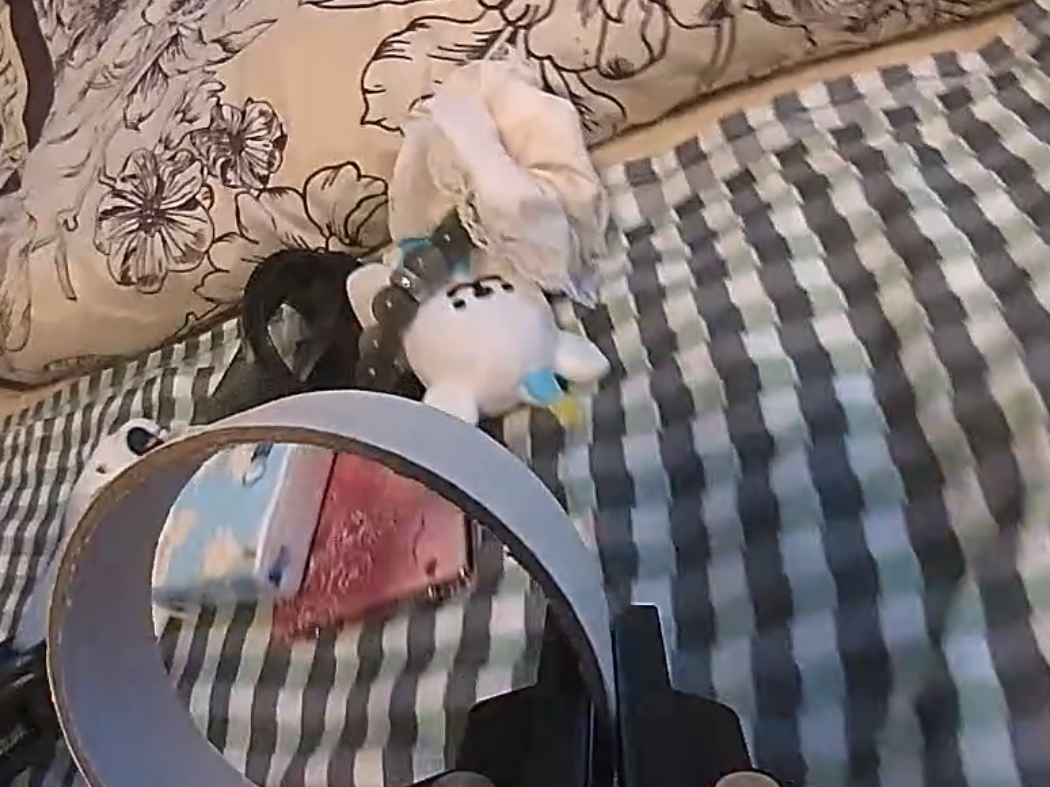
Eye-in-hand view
Operator: To get the grey tape roll over to the white plush toy, would it have to go right or left in the image?
Robot: right
Operator: Is the width of the white plush toy greater than 0.03 meters? True or false?
Robot: True
Operator: With respect to the camera, is the white plush toy moved farther or closer when it's brought to the grey tape roll?
Robot: closer
Operator: Should the white plush toy go down or up in the frame in order to reach the grey tape roll?
Robot: down
